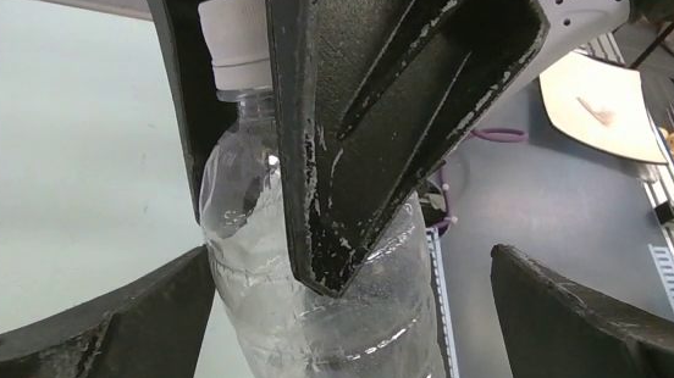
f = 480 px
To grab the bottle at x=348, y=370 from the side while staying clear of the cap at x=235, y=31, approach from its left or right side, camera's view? right
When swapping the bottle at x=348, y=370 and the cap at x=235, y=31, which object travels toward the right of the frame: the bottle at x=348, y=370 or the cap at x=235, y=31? the cap
